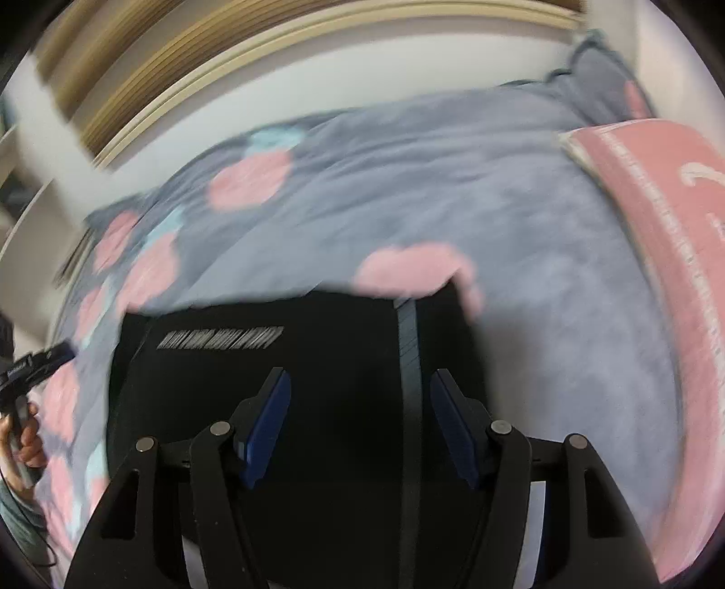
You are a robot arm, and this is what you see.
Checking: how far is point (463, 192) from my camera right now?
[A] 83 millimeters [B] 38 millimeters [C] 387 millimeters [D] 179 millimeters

[C] 387 millimeters

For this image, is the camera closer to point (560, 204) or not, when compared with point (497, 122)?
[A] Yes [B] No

[A] Yes

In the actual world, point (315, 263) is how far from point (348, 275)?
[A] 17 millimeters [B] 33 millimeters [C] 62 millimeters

[C] 62 millimeters

